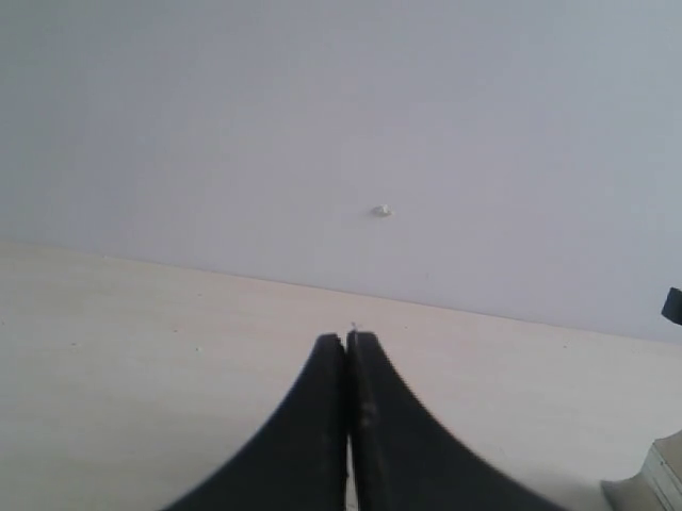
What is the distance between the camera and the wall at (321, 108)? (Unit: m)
It's about 0.593 m away.

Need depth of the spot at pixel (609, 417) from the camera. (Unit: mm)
Around 562 mm.

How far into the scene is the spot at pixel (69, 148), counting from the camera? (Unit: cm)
Close to 60.2 cm.

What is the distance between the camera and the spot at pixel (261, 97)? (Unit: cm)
58.5 cm or so.

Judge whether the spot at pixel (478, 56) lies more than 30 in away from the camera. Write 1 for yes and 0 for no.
0

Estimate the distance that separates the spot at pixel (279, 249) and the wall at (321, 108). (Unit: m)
My estimate is 0.189 m.

